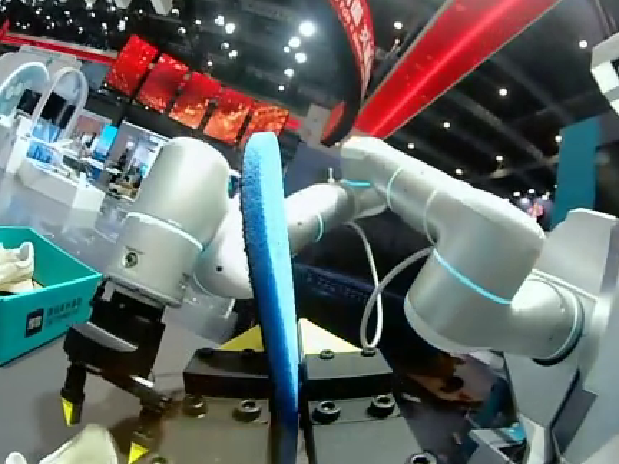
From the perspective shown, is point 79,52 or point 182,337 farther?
point 79,52

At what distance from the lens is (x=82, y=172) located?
14.294 feet

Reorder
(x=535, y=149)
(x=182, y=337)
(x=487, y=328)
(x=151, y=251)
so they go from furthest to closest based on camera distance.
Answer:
(x=535, y=149) → (x=182, y=337) → (x=487, y=328) → (x=151, y=251)

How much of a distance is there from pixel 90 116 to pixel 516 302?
26.372 feet

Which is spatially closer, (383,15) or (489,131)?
(383,15)

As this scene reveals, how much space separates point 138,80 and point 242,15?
3293 mm

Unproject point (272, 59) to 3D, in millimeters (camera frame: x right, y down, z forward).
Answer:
(-803, -3832, 5952)

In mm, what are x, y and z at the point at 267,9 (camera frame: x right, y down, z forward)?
(-761, -4078, 4450)

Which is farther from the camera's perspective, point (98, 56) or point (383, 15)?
point (98, 56)

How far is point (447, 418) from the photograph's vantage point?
2.413m

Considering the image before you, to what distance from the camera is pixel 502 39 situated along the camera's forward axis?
284.1 centimetres

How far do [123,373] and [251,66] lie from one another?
7.519 metres

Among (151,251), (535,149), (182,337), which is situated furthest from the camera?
(535,149)

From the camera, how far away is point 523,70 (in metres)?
3.796

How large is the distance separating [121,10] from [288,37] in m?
4.307

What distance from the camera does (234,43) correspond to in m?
5.728

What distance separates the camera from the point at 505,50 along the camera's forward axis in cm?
365.5

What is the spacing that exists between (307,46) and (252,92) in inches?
86.99

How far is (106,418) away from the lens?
360 millimetres

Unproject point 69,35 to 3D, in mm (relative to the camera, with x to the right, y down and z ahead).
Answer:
(-6766, -5394, 5091)

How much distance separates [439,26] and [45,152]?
676.9cm

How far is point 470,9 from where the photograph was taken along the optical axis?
2.710 m

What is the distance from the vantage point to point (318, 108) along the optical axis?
6.942 metres
